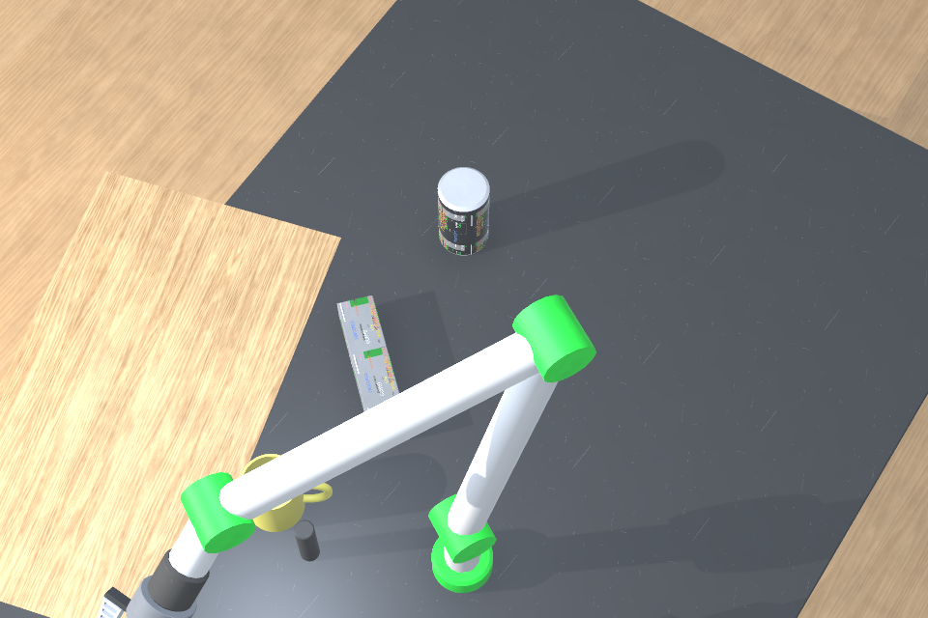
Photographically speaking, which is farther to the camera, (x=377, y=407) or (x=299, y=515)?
(x=299, y=515)

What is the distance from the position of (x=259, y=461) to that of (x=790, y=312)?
0.71 meters

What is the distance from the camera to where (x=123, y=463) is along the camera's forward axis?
6.664ft

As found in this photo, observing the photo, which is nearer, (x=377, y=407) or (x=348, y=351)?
(x=377, y=407)

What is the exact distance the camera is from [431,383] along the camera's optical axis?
5.068 ft

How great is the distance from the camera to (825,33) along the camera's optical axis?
3091mm

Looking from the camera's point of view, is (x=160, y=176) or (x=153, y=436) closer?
(x=153, y=436)

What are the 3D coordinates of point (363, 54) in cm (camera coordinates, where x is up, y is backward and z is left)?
(35.9, -231.1, 14.1)

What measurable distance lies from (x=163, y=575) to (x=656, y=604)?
615 mm

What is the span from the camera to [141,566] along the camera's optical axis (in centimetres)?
197.1

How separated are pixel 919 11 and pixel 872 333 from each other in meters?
1.22

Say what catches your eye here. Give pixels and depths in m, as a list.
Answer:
- cylinder (306,540): 1.905 m

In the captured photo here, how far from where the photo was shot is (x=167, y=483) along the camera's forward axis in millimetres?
2020

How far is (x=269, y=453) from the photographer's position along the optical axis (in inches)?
80.23

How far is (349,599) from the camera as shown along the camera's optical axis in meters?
1.95

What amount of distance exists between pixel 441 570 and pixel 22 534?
0.51 metres

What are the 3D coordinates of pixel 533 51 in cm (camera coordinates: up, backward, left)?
(36.3, -231.4, -9.7)

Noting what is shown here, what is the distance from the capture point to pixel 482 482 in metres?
1.72
